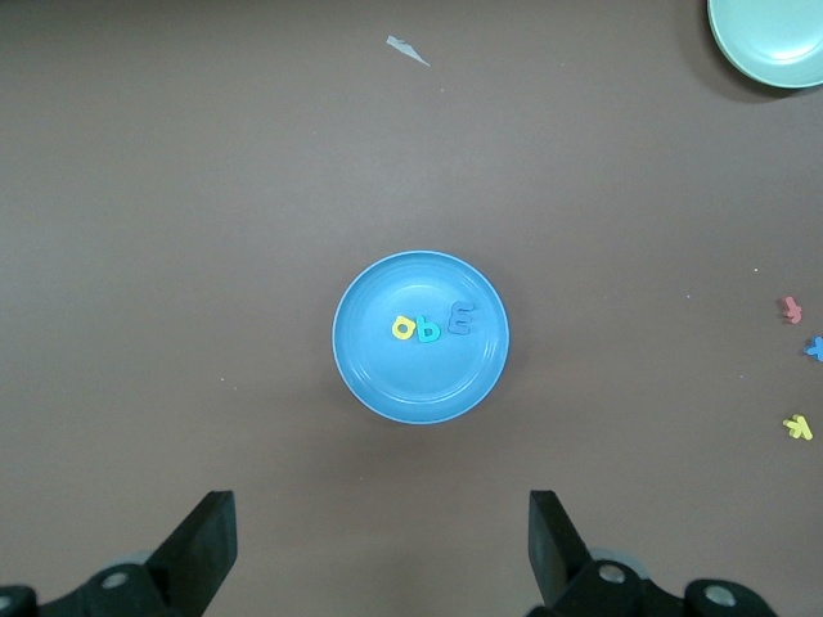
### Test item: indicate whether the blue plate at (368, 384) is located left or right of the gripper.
Left.

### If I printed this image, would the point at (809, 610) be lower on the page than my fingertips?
Yes.

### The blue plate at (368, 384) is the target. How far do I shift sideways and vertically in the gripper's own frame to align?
4.4 centimeters to the left, then 5.4 centimeters down.

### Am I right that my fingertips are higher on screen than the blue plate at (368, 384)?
No.

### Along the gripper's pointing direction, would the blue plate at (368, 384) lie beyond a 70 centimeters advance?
No.

